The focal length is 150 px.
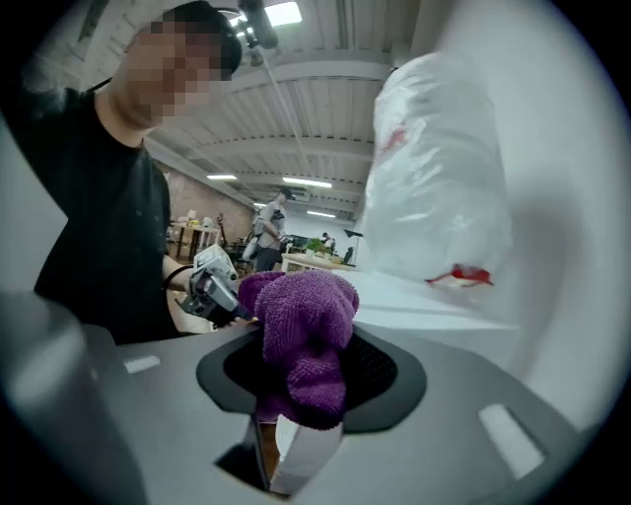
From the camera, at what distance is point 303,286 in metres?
0.079

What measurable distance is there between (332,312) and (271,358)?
0.135ft

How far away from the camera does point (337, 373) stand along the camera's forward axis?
63mm

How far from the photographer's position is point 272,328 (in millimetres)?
70

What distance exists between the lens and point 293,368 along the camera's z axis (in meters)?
0.062

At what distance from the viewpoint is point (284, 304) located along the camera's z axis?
7.2 cm

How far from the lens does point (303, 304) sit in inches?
2.80

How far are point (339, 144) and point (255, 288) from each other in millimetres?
2999

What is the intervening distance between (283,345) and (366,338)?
44mm

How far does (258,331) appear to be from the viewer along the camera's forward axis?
0.250 ft

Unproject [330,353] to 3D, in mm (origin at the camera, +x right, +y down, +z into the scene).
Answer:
(9, 54, 69)

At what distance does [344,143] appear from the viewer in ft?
7.633

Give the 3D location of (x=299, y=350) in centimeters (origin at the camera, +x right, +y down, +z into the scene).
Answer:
(-0.7, 5.2, 6.8)

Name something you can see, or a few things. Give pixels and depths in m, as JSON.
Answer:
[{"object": "cloth", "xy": [301, 331], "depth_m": 0.069}]
